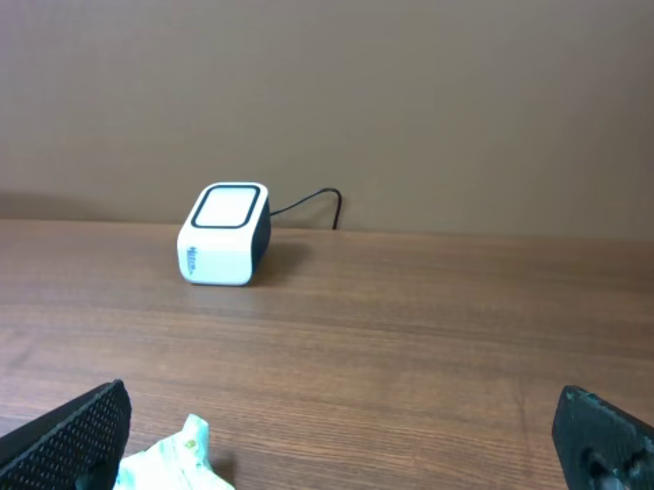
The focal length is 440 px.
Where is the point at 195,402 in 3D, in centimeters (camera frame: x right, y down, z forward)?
(-10.4, 12.5, 35.4)

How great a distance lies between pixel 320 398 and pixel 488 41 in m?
0.433

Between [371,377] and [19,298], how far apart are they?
0.420 m

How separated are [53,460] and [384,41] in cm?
54.5

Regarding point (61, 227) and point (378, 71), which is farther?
point (61, 227)

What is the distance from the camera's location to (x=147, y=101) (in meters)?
0.626

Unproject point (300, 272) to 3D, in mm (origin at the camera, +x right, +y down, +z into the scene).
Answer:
(-31, 34, 533)

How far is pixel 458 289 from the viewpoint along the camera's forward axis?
481 mm

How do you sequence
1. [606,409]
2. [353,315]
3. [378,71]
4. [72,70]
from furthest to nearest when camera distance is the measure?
[72,70] > [378,71] > [353,315] > [606,409]

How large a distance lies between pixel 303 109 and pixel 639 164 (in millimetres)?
426

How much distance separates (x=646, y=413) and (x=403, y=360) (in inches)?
7.19

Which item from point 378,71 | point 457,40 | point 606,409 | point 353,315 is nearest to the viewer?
point 606,409

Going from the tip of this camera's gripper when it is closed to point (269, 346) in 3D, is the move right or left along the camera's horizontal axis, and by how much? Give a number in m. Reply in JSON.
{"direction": "left", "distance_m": 0.056}

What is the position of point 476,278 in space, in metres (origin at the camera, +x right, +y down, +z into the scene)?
(0.170, 0.038, 0.497)

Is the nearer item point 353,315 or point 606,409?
point 606,409

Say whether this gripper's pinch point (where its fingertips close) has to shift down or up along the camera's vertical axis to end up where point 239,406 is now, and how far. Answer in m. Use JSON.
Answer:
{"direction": "down", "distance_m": 0.091}

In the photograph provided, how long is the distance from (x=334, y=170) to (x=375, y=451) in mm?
395

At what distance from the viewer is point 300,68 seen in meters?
0.562

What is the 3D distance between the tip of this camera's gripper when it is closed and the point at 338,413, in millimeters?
257

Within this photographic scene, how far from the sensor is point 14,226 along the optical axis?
724 millimetres

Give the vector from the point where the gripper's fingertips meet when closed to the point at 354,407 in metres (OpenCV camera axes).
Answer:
(0.019, 0.090, 0.242)

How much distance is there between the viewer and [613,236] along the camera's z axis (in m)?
0.567

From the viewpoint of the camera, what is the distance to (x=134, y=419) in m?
0.340

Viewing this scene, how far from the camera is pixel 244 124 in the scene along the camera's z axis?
2.001ft

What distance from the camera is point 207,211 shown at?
0.533 metres

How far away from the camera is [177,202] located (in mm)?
687

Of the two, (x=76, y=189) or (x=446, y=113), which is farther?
(x=76, y=189)
